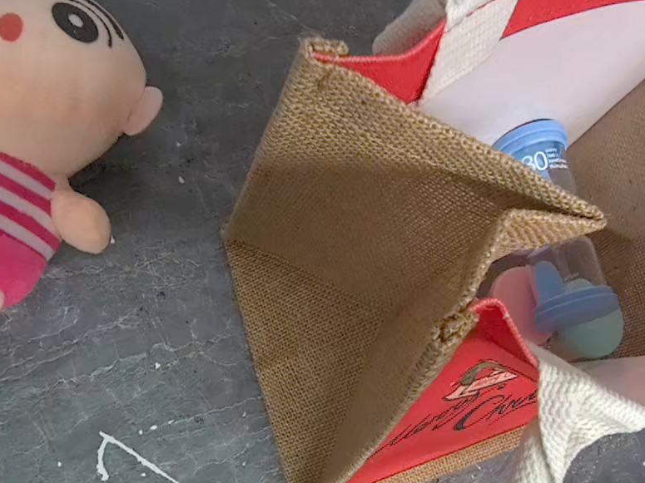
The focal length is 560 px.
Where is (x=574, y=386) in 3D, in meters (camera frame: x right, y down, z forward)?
(0.066, 0.035, 0.136)

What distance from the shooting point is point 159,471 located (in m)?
0.323

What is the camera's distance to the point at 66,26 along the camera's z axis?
31.7 cm

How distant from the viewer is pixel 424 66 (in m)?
0.175

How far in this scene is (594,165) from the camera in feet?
1.144

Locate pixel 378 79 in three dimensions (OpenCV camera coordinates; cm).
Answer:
(1.7, -4.2, 16.4)

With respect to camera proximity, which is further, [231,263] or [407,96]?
[231,263]

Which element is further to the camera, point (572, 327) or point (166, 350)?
point (166, 350)

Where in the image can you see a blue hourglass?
(538, 157)

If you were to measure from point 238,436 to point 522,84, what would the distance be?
0.795 ft

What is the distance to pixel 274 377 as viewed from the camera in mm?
336

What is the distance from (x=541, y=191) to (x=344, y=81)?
6.5 cm

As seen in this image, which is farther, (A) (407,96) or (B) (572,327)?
(B) (572,327)

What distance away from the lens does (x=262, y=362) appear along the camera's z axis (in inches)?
13.45

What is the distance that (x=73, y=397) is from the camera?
0.329 m

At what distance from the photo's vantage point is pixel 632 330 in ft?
1.111

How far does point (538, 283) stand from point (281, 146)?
17.3 centimetres

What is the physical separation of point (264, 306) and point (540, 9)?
0.217m
